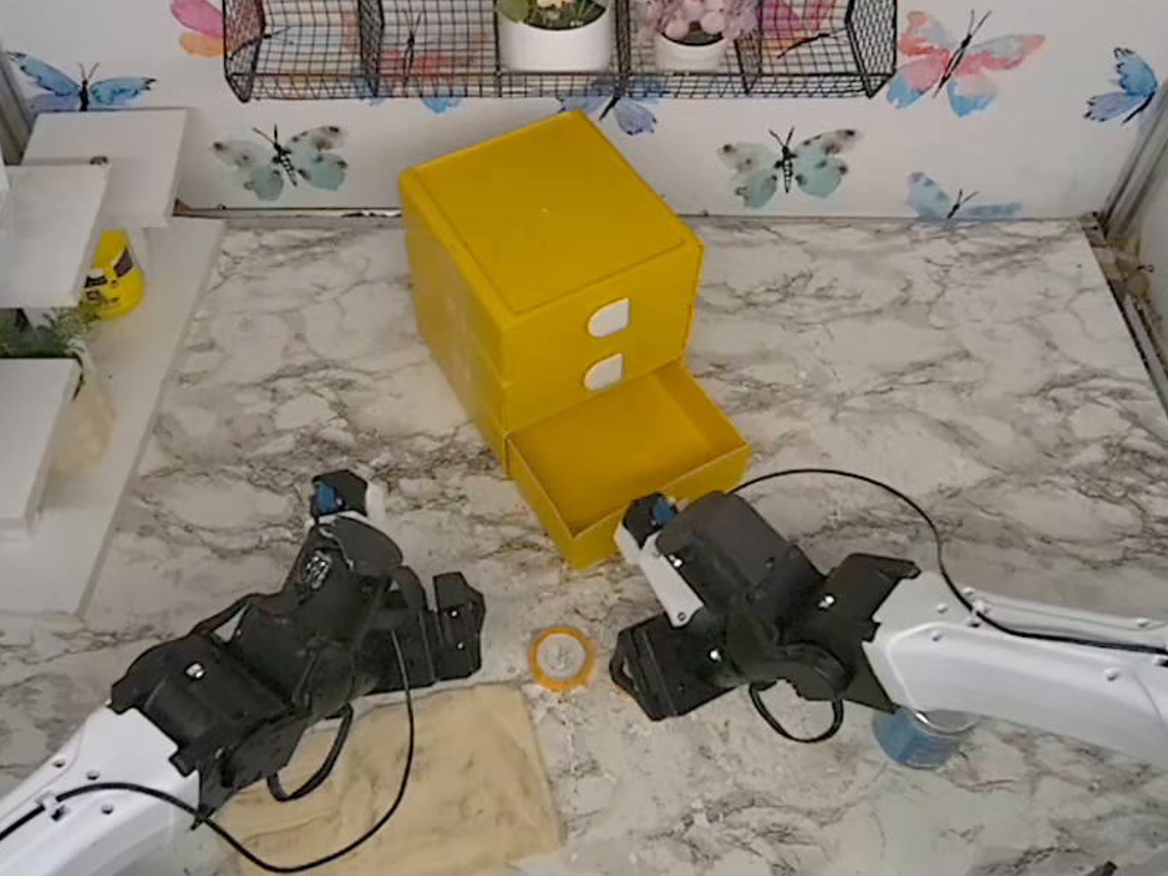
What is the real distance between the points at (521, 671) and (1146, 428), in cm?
64.6
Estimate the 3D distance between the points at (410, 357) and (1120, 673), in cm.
74.0
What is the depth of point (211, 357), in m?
1.123
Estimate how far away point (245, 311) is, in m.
1.155
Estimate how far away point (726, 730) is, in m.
0.883
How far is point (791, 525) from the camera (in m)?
1.009
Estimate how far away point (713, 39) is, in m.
0.908
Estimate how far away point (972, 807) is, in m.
0.847
